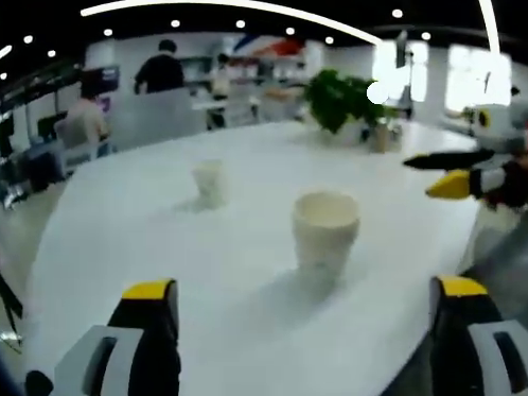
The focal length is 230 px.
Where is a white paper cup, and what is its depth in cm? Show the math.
Position in the image: (324, 216)
Edges: (295, 238), (355, 238)
Apparent size = 355 - 295 = 60 px
Actual size ≈ 6.2 cm
Depth = focal length * actual size / apparent size = 230 * 6.2 / 60 = 23.8 cm
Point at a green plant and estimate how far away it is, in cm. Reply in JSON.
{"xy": [336, 98], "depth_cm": 74.0}
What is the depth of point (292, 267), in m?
0.297
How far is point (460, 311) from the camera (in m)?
0.059
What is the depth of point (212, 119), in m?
2.776
